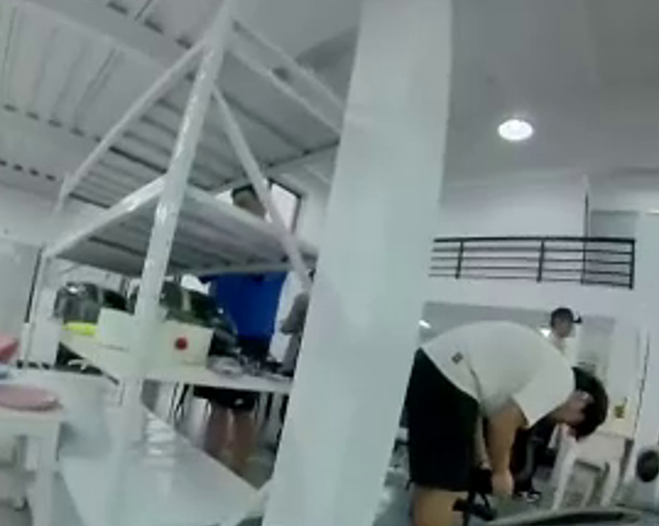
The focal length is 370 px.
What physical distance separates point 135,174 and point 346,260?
4.419 ft

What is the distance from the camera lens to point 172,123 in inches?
50.89

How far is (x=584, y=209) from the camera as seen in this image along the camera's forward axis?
5918 mm

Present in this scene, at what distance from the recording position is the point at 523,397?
1206mm

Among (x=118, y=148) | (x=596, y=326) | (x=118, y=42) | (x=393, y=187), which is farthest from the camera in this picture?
(x=596, y=326)

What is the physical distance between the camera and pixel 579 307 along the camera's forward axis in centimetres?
529.0

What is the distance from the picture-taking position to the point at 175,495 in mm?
884

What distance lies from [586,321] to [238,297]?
18.198ft

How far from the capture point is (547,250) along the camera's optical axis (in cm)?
602.9

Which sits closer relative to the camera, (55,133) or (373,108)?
(373,108)

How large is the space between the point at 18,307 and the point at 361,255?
16.293 feet

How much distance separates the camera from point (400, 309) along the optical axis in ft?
3.26

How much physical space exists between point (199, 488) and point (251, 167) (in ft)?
3.24

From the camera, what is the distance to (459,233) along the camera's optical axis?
6.95m

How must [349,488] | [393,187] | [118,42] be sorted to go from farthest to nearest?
[118,42], [393,187], [349,488]

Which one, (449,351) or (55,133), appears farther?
(55,133)

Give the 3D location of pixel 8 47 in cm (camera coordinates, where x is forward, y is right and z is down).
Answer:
(204.3, -222.3, -177.9)

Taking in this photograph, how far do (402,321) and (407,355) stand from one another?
10.0 centimetres

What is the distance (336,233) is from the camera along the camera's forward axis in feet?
3.37

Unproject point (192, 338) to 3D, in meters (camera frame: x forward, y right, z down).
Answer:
(0.902, -0.356, 0.191)

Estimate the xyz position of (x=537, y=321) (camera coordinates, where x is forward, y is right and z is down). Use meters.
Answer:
(5.638, 3.312, 0.800)

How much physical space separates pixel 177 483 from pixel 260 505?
30.7 centimetres

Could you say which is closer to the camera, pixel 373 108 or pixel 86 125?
pixel 373 108
